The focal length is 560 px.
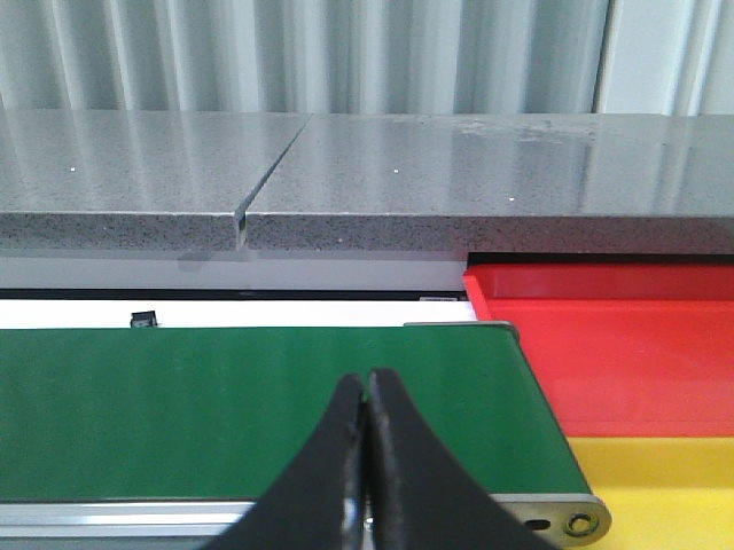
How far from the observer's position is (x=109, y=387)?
1.077ft

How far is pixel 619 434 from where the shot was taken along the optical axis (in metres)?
0.34

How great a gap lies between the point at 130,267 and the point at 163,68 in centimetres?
67.0

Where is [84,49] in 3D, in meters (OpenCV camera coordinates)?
(-0.529, -0.402, 1.080)

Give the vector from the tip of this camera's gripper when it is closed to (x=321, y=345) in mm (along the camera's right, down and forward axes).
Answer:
(-30, 23, 251)

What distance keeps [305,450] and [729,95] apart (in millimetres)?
1205

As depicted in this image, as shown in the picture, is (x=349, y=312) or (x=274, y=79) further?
(x=274, y=79)

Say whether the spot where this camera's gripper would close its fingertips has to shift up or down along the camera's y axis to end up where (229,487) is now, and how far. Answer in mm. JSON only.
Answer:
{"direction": "down", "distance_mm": 71}

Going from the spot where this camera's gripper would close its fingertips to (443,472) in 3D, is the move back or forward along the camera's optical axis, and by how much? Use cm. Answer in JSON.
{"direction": "back", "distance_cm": 4.0}

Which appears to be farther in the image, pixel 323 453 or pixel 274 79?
pixel 274 79

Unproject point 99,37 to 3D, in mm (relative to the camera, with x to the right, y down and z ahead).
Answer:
(-502, -426, 1082)

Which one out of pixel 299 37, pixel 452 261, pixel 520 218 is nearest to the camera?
pixel 520 218

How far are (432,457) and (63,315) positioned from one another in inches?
21.72

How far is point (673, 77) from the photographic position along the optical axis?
1.01m

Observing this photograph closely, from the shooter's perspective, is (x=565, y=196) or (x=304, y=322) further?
(x=565, y=196)

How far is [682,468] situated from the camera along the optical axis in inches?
13.34

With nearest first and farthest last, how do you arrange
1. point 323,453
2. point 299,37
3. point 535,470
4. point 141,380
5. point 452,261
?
1. point 323,453
2. point 535,470
3. point 141,380
4. point 452,261
5. point 299,37

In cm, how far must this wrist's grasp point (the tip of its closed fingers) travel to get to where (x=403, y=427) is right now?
2.9

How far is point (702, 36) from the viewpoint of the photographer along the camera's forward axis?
977 millimetres

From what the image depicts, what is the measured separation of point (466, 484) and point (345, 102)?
1.10 meters

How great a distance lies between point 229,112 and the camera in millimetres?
1081

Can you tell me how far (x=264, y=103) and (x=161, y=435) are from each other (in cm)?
90.4

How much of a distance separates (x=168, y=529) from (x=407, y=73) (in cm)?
97.7

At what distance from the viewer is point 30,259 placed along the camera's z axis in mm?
564

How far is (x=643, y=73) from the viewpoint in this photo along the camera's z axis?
101.5 centimetres

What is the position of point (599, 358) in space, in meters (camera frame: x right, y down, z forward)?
(0.195, 0.080, 0.471)

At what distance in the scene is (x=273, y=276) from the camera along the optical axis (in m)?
0.57
